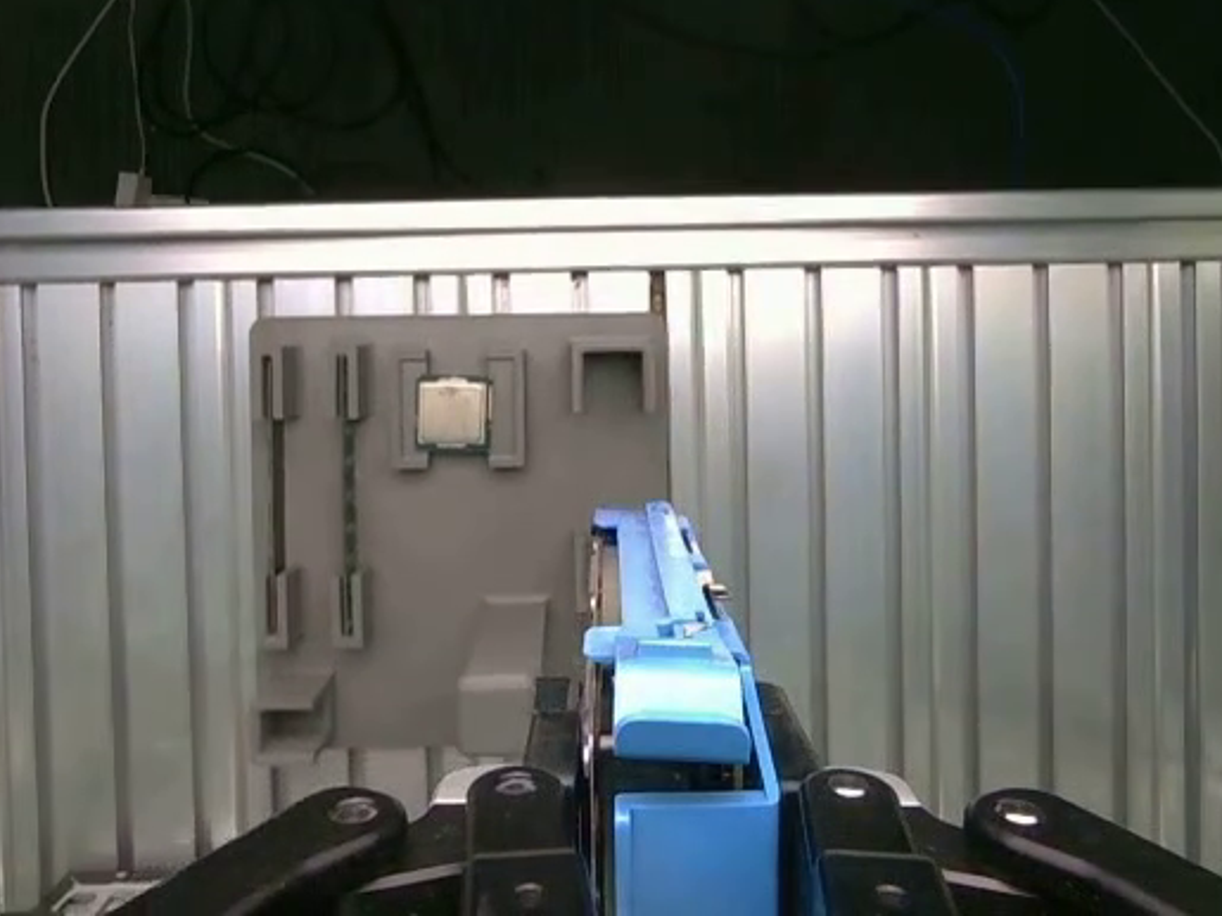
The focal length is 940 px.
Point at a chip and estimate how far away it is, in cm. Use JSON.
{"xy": [454, 409], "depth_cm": 45.6}
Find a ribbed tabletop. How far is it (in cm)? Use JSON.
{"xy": [1035, 492], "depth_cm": 48.5}
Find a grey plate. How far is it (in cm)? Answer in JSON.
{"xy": [454, 563], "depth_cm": 46.8}
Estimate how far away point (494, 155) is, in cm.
130.4
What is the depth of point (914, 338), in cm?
48.3
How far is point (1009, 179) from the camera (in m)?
1.338
